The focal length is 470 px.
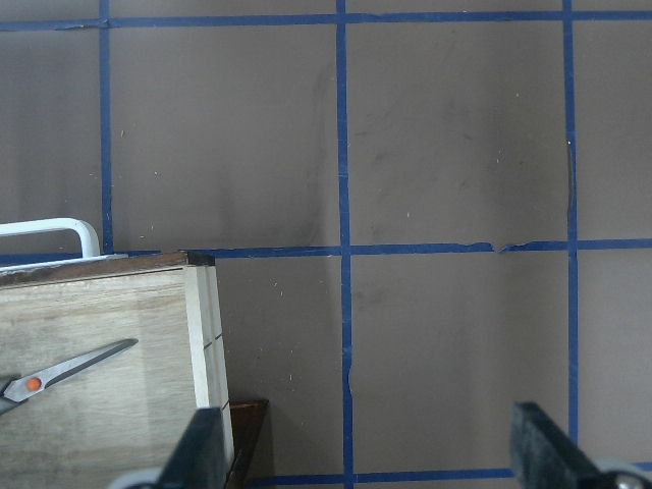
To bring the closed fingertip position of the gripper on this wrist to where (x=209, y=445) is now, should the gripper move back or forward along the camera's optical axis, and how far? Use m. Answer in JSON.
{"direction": "back", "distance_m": 0.031}

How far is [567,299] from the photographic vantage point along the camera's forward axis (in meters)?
0.496

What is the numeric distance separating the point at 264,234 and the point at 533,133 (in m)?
0.299

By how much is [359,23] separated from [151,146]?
247 mm

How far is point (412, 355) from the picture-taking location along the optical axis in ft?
1.622

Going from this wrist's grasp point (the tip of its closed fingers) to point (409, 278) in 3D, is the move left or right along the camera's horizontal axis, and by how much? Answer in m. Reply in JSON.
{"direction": "right", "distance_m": 0.073}

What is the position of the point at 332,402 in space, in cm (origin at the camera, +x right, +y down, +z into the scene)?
(0.6, 16.4, 49.3)

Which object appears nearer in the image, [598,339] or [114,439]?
[114,439]

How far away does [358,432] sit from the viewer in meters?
0.495

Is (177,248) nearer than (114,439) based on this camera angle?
No

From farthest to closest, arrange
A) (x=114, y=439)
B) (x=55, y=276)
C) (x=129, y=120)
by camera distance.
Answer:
(x=129, y=120), (x=114, y=439), (x=55, y=276)

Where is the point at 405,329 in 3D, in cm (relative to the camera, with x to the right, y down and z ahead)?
(8.2, 8.7, 49.4)

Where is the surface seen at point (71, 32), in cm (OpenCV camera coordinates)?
(-26.0, -21.8, 48.0)

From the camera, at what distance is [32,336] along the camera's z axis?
0.370 metres

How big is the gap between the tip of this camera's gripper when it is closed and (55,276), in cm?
24.0

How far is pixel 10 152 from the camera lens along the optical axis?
482 millimetres

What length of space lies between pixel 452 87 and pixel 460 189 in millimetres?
107

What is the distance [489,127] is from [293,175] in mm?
209

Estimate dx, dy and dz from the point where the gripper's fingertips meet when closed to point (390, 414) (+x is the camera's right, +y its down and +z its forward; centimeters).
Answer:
(5.4, 11.8, 33.5)

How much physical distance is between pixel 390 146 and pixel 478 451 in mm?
334

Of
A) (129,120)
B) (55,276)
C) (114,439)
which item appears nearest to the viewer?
(55,276)

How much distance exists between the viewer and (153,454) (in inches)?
14.30

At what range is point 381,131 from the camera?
48.9 centimetres

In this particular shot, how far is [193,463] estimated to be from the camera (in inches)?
4.52

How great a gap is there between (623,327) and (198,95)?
50.7 centimetres

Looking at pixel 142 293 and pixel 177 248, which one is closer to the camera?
pixel 142 293

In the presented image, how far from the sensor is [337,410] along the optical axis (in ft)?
1.619
